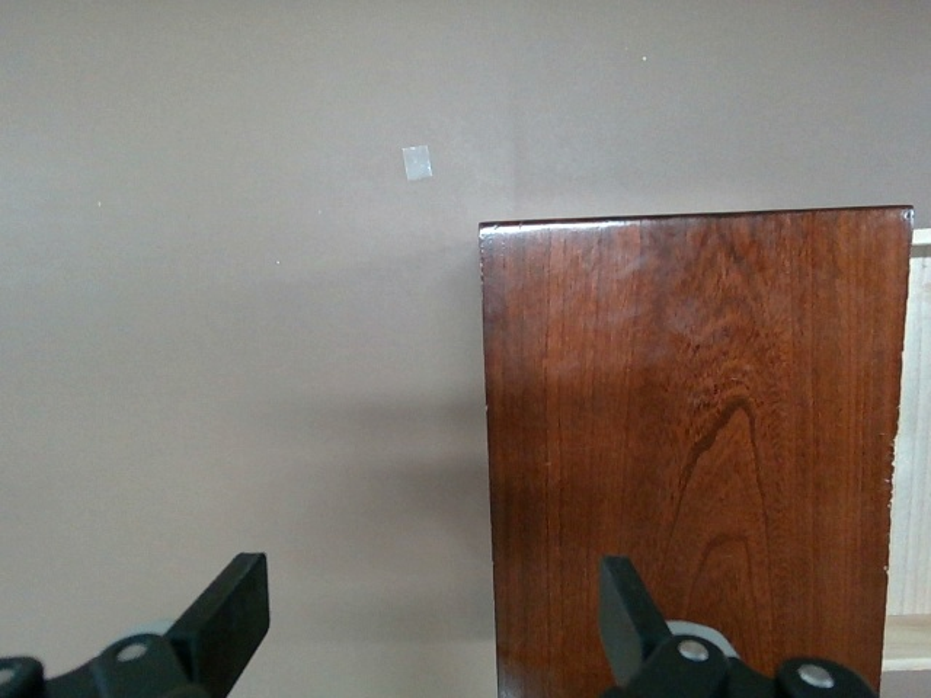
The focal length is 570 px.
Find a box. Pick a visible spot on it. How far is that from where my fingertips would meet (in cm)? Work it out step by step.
Where the fingertips would meet: at (434, 568), depth ≈ 16.4 cm
Box: at (691, 452), depth ≈ 35.0 cm
Forward = object depth - fingertip depth = 35.0 - 16.4 = 18.6 cm
Right of the fingertips ≈ 14.9 cm
Down from the fingertips ≈ -0.1 cm
Total distance = √(forward² + right² + down²) = √(18.6² + 14.9² + (-0.1)²) = 23.8 cm
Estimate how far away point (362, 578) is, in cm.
59.4
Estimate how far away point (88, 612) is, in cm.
61.0
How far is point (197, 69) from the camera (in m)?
0.521
